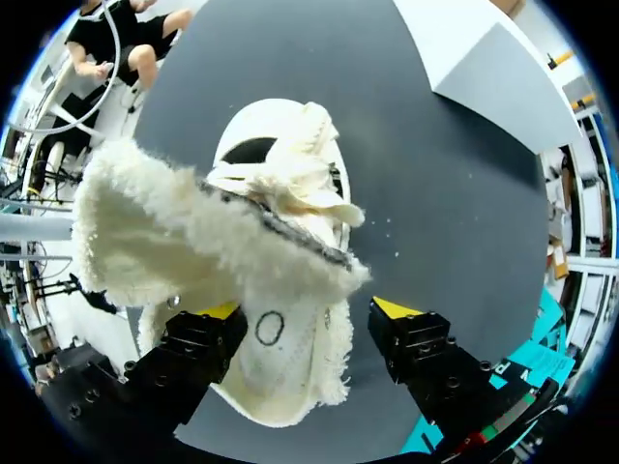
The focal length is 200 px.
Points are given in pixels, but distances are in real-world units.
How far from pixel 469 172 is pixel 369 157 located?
0.410ft

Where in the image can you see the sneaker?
[290, 387]

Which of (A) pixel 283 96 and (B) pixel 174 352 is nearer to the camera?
(B) pixel 174 352

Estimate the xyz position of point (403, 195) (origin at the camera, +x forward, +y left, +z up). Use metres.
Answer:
(0.166, -0.083, 0.030)

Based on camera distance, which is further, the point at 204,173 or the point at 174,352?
the point at 204,173

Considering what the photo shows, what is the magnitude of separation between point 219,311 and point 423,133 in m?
0.224

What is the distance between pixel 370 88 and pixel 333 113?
0.187 feet

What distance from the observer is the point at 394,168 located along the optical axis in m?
0.166

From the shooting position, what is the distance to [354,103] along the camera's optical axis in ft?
0.545

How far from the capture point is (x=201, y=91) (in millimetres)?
162

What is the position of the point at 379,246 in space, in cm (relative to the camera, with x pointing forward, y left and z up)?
(16.4, -5.8, -1.5)

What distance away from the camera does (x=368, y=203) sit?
0.164 meters

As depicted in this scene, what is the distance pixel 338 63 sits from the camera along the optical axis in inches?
6.58

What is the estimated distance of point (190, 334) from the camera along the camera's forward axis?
0.062 metres

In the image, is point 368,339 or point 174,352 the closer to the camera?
point 174,352

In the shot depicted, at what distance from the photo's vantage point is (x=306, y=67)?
166 millimetres

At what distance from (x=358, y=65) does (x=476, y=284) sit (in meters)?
0.278

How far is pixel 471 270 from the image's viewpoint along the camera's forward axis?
0.167 metres
